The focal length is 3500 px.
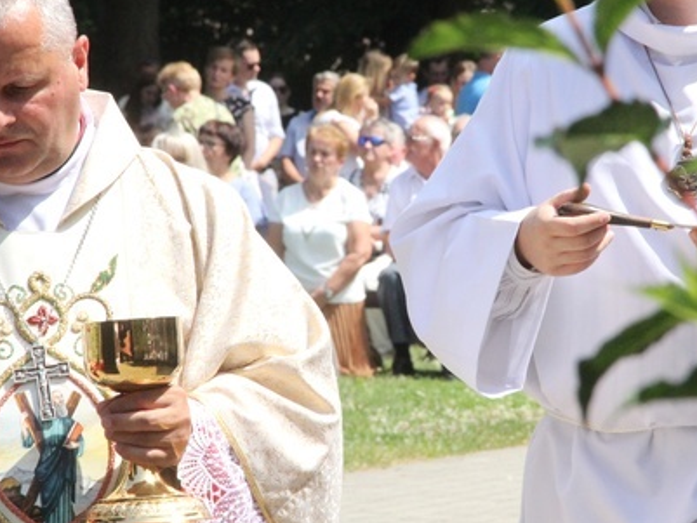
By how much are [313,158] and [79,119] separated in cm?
1750

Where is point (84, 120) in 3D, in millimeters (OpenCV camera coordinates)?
(-512, -273, 6775)

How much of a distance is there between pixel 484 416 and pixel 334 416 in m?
15.3

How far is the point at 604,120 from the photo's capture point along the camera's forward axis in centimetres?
202

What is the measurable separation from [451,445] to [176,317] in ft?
46.4

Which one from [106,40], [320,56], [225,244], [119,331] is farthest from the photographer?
[320,56]

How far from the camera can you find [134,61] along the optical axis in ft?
115

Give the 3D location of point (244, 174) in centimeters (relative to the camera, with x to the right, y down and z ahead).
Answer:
(-75, -62, 2513)

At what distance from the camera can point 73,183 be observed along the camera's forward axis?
264 inches

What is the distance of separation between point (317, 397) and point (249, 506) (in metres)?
0.36

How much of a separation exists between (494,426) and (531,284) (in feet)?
49.8

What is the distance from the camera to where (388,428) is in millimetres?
20503

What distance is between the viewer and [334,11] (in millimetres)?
45873

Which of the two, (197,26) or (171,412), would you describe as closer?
(171,412)

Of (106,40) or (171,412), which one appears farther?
(106,40)

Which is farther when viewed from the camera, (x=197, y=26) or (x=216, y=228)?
(x=197, y=26)

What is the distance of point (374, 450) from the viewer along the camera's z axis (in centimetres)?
1919

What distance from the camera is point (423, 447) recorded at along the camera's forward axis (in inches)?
767

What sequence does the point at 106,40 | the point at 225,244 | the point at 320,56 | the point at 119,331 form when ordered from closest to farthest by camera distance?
the point at 119,331 → the point at 225,244 → the point at 106,40 → the point at 320,56

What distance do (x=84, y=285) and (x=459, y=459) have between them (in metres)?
12.6

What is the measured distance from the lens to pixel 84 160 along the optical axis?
6.72m

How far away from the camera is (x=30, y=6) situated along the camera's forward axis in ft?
20.5

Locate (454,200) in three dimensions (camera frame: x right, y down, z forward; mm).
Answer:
(194, -111, 6407)
